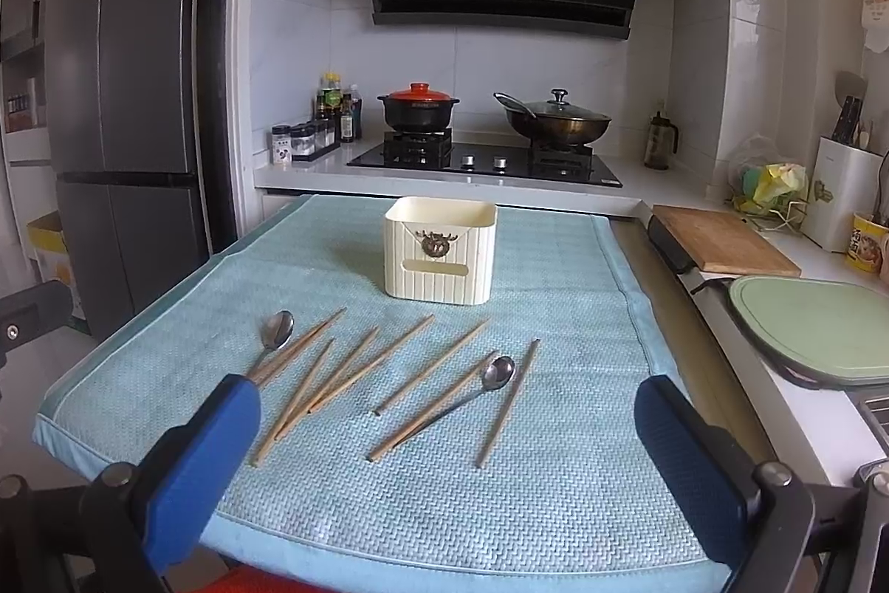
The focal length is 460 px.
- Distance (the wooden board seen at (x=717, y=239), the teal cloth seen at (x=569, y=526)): 0.64 m.
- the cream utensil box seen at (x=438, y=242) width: 0.16 m.
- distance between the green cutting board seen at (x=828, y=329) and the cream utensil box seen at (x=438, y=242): 0.59 m.
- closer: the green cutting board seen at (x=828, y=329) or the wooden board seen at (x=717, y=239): The green cutting board.
